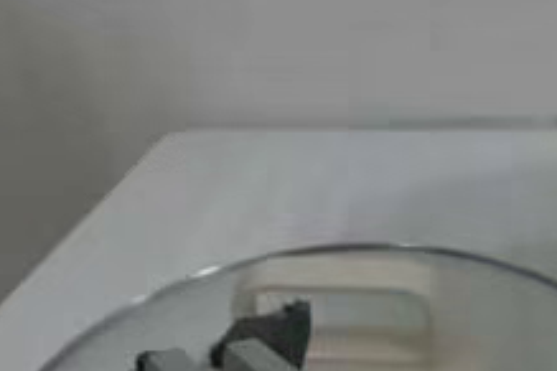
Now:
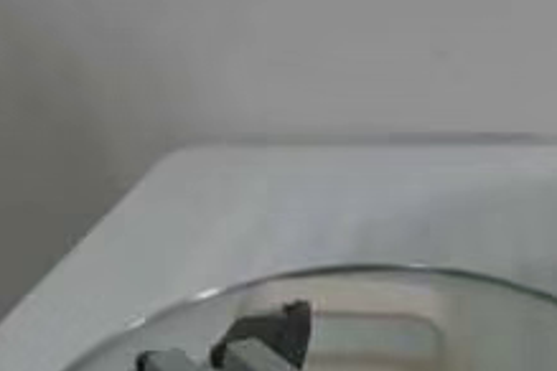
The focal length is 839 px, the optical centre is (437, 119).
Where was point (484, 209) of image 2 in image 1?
[473, 192]
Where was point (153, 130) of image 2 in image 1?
[150, 115]
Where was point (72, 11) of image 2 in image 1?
out of view
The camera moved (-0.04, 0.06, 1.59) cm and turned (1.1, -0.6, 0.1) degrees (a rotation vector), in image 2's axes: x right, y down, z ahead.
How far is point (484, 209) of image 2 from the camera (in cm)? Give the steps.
Same point in image 1: (473, 192)
Lens distortion: small
With the camera's turn undone = (473, 192) rotated by (-1.1, 0.6, -0.1) degrees = (482, 208)
Disparity in x = 482 - 484 = -2 px, too small to triangulate
Depth by eye ≈ 55.6 cm
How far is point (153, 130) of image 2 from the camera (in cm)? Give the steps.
Same point in image 1: (150, 115)
Lens distortion: small
With the camera's turn undone = (150, 115) rotated by (-1.1, 0.6, -0.1) degrees = (160, 132)
Disparity in x = 160 - 153 = 7 px, too small to triangulate
Depth by eye ≈ 69.8 cm
